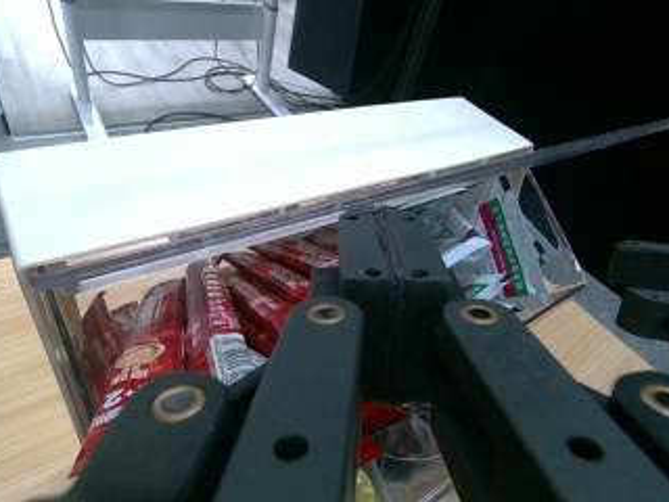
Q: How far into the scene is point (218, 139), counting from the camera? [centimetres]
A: 20.9 centimetres.
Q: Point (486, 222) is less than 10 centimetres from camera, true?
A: No.
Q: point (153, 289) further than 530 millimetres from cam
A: No.
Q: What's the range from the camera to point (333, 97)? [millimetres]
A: 2287 millimetres.
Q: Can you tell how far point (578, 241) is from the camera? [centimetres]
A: 131.7 centimetres.
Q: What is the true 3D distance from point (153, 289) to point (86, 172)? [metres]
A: 0.074 metres.
